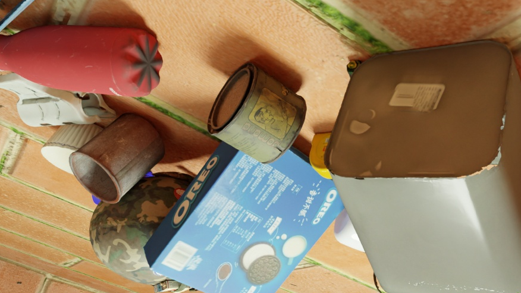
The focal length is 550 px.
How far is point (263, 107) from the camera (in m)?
0.575
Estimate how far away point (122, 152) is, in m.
0.747
